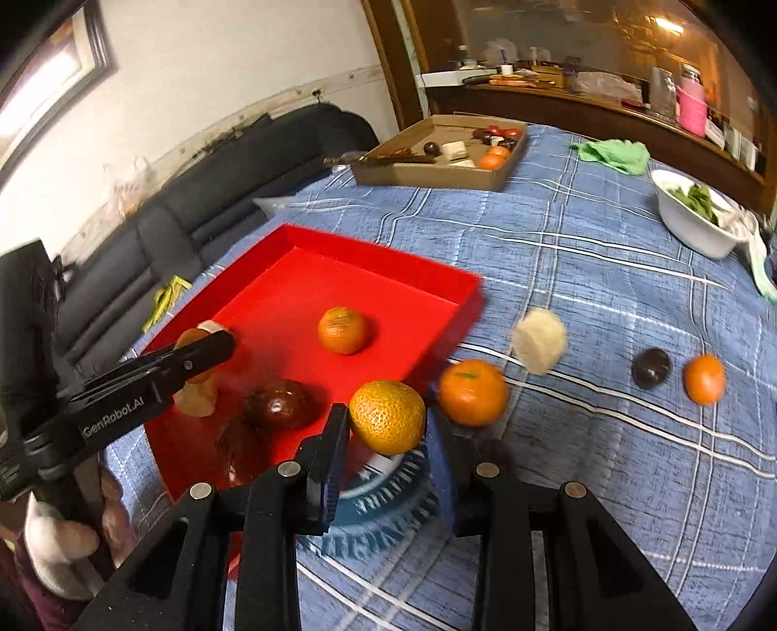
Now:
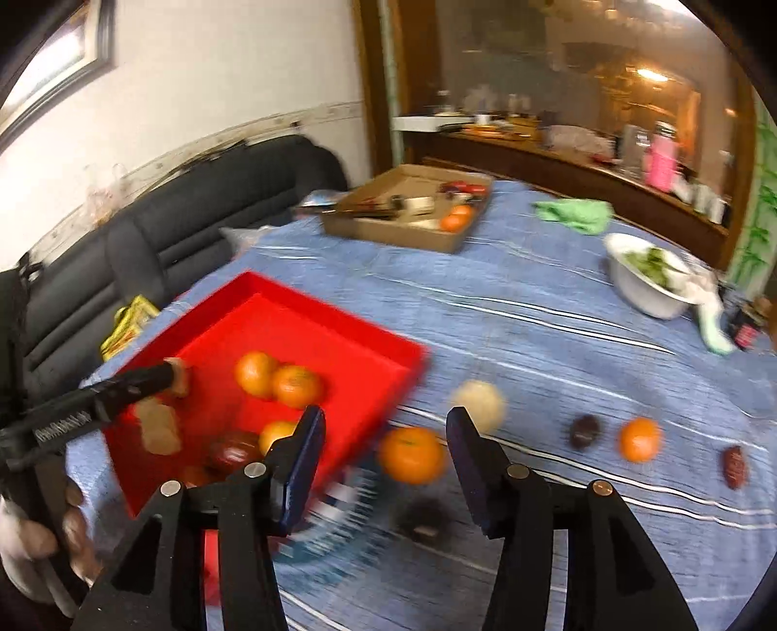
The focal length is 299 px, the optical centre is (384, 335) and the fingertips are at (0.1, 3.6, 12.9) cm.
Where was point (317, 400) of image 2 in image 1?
[366, 342]
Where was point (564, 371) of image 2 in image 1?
[624, 303]
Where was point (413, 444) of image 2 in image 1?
[475, 380]
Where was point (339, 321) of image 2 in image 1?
[385, 261]
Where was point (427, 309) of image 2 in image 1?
[475, 244]
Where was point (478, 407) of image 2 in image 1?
[540, 340]
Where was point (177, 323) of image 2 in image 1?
[212, 284]
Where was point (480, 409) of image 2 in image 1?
[543, 343]
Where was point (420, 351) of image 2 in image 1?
[474, 285]
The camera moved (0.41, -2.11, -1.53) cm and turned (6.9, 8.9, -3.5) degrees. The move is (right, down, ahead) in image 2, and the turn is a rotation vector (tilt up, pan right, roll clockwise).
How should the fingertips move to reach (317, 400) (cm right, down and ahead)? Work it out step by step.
In image 1: (366, 342)
Lens distortion: too large to triangulate
Estimated depth ≈ 20.9 cm
Right of the camera ≈ -4.8 cm
Down from the camera ≈ 4.7 cm
From the fingertips = (right, down, depth) - fingertips = (-4.8, 4.7, 20.9) - (0.1, 3.6, 12.9) = (-4.9, 1.1, 8.0) cm
Is that point where the fingertips would close? no
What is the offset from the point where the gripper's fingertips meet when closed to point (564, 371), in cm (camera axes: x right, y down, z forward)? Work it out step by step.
In image 1: (624, 303)
Lens distortion: too large to triangulate
Estimated depth ≈ 20.9 cm
Right of the camera ≈ 14.6 cm
Down from the camera ≈ 2.9 cm
From the fingertips = (right, down, depth) - fingertips = (14.6, 2.9, 20.9) - (0.1, 3.6, 12.9) = (14.5, -0.7, 8.0) cm
Is that point where the fingertips would close? no
